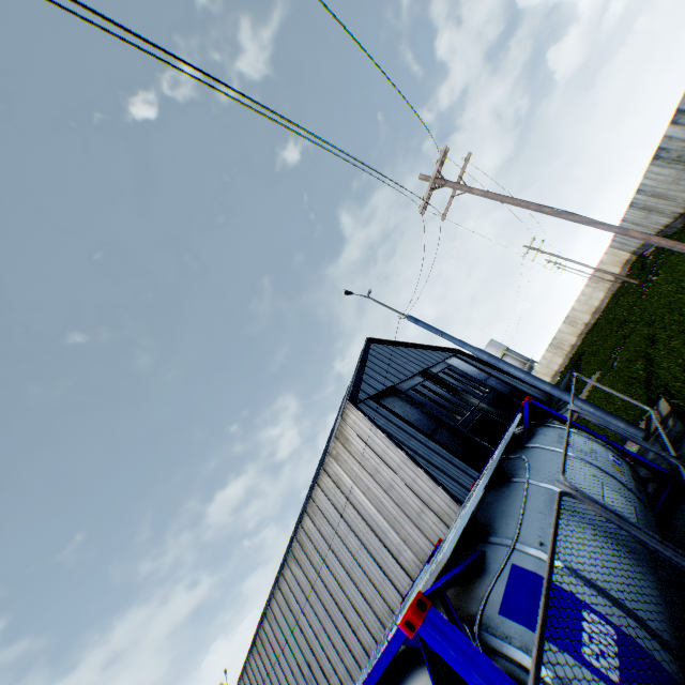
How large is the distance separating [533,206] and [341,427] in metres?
16.5

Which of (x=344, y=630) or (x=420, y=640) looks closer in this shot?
(x=420, y=640)

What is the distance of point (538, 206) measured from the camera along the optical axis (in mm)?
10766

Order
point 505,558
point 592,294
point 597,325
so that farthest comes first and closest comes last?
point 592,294
point 597,325
point 505,558

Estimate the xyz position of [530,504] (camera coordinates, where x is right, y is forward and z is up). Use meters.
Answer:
(2.67, 4.87, -2.30)

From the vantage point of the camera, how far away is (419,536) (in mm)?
18266

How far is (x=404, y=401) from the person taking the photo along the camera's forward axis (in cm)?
2611

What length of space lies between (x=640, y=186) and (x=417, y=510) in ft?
72.2

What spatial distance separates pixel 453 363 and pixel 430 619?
35371mm

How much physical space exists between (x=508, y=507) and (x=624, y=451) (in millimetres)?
4341

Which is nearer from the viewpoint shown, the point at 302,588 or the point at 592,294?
the point at 302,588

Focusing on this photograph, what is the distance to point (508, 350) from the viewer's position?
6450cm

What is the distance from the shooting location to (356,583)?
71.6 feet

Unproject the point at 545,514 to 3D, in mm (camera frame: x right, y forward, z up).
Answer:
(2757, 4656, -2335)

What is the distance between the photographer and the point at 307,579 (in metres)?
25.5

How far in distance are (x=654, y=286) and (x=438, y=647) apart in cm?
2569

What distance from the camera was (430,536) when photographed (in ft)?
58.2

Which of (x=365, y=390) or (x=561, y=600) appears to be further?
(x=365, y=390)

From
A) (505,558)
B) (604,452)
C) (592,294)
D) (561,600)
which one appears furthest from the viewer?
(592,294)

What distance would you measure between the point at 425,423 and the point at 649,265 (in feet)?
73.5

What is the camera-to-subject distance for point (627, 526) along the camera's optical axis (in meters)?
4.34

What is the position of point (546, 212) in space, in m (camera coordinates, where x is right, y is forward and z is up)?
(6.35, 10.66, 4.05)

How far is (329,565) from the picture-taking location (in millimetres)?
23797
